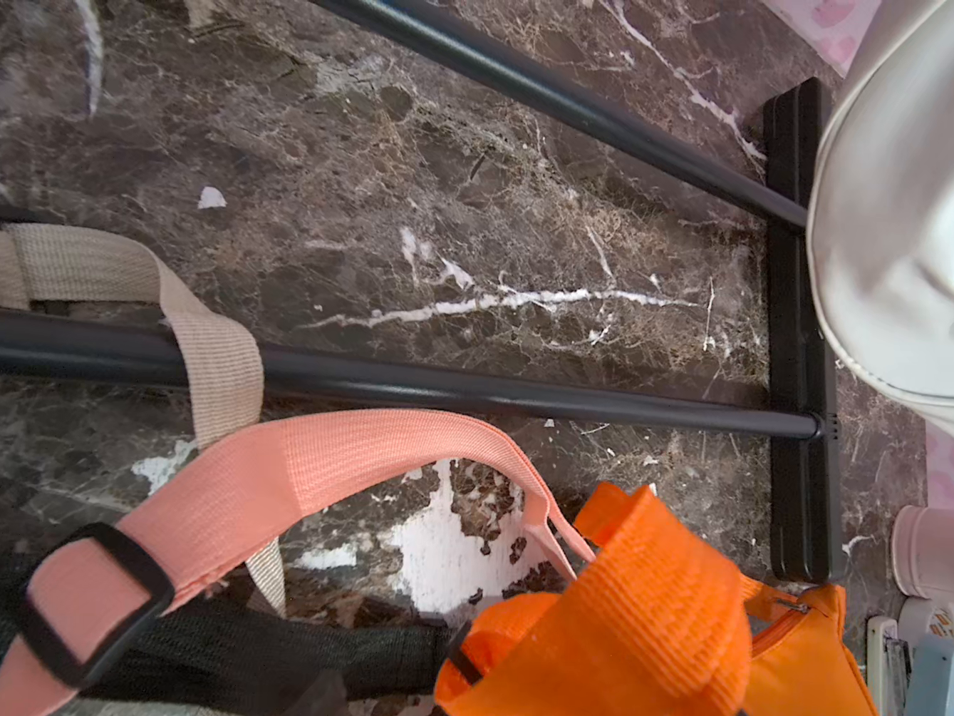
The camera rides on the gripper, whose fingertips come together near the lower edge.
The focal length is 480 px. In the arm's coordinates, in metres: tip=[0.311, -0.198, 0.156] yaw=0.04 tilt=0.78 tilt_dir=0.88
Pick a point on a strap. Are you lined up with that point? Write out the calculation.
Strap: at (284, 468)
Where the gripper would land if lowered vertically: (338, 570)
Error right in the picture ≈ -0.029 m
Error up in the picture ≈ 0.043 m
Picture right, in the arm's axes = (cos(yaw), sin(yaw)) = (cos(0.04), sin(0.04)) = (0.999, 0.040)
Picture up, in the arm's axes = (-sin(yaw), cos(yaw)) = (-0.040, 0.999)
Move = error right × picture right + error up × picture up = -0.029 × (0.999, 0.040) + 0.043 × (-0.040, 0.999) = (-0.031, 0.042) m
Goal = tip + move = (0.311, -0.198) + (-0.031, 0.042) = (0.280, -0.156) m
Distance to move = √((-0.031)² + 0.042²) = 0.052 m
Lined up (within 0.02 m)? 0.052 ≥ 0.02, so no
